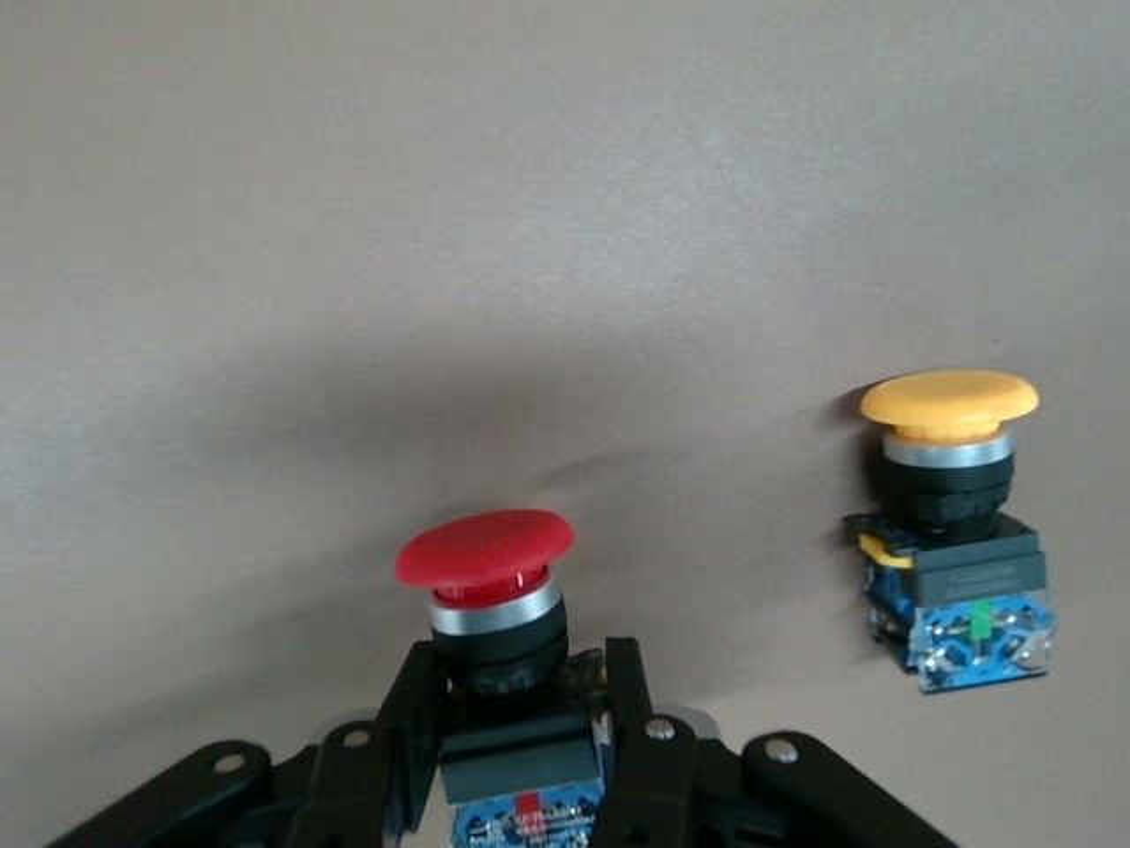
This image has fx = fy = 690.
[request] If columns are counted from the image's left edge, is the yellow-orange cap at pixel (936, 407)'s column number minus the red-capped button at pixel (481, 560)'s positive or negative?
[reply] positive
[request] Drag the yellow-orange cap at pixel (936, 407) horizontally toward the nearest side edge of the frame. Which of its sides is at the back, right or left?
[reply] left
